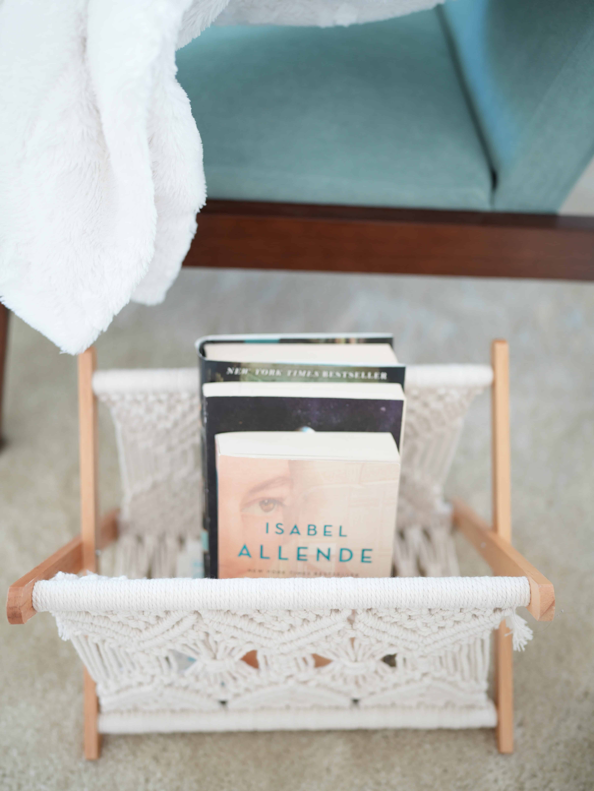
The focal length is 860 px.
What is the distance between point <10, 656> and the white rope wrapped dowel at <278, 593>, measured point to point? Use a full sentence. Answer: A straight line from point <10, 656> to the white rope wrapped dowel at <278, 593> would be 13 inches long.
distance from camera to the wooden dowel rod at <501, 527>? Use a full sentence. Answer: The estimated depth of the wooden dowel rod at <501, 527> from the camera is 28 inches.
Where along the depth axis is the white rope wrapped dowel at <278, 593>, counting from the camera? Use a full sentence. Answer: The white rope wrapped dowel at <278, 593> is at a depth of 23 inches.
